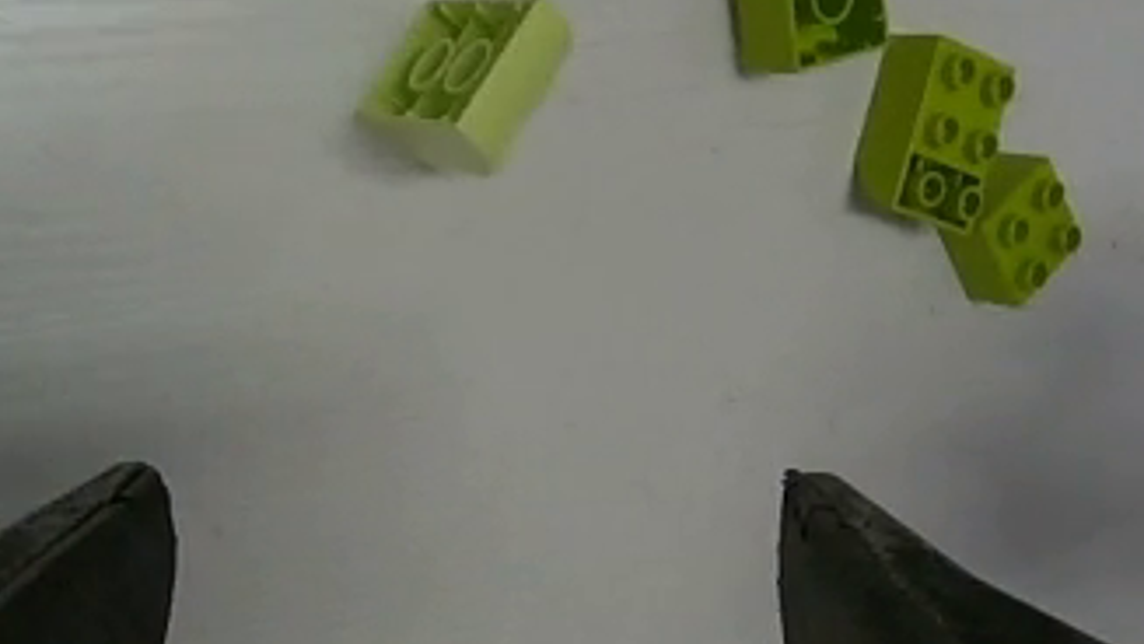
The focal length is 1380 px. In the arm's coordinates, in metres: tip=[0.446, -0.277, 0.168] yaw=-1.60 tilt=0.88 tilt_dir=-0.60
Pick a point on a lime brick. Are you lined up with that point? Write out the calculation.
Lime brick: at (470, 71)
Where the gripper would land if lowered vertically: (80, 310)
Offset right in the image ≈ 0.075 m
Offset up in the image ≈ 0.047 m
Image right, in the arm's axes = (cos(yaw), sin(yaw)) = (cos(-1.60), sin(-1.60)) = (-0.029, -1.000)
Image up, in the arm's axes = (-sin(yaw), cos(yaw)) = (1.000, -0.029)
Move = offset right * image right + offset up * image up = 0.075 * (-0.029, -1.000) + 0.047 * (1.000, -0.029) = (0.045, -0.076) m
Goal = tip + move = (0.446, -0.277) + (0.045, -0.076) = (0.491, -0.353) m
Distance to move = sqrt(0.045^2 + (-0.076)^2) = 0.088 m
Lined up (within 0.02 m)? 0.088 >= 0.02, so no
